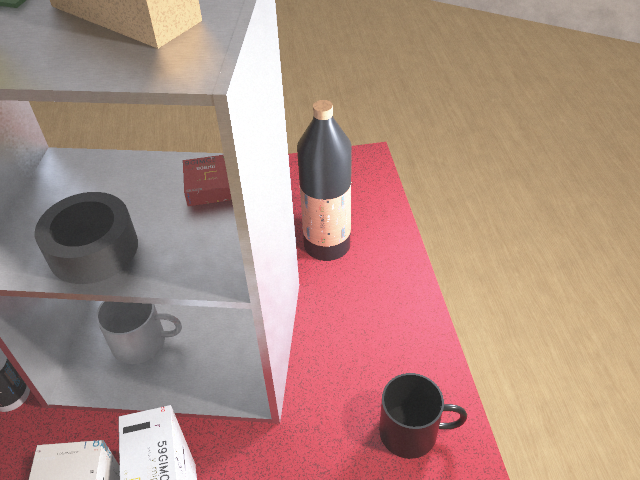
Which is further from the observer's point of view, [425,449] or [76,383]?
[76,383]

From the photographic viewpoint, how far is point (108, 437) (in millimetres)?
949

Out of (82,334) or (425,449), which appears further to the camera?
(82,334)

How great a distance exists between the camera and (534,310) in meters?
1.95

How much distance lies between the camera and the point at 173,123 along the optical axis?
2641 mm

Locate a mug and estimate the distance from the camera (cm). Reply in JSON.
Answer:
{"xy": [136, 340], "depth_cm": 97.9}

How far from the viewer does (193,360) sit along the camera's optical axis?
1022mm

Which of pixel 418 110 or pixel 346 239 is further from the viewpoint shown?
pixel 418 110

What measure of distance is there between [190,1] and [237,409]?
1.981 feet

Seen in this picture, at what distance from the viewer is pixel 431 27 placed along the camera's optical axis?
10.173 ft

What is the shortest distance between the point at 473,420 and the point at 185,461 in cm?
42.2

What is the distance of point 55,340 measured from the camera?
991 millimetres

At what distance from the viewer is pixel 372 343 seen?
1047mm

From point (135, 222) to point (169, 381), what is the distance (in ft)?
0.96

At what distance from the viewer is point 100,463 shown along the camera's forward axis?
2.370ft

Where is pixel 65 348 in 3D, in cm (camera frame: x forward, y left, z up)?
(102.6, 40.8, -17.4)

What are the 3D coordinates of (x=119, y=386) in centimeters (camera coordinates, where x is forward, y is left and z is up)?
(99.4, 31.2, -22.8)

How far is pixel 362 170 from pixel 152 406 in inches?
25.26
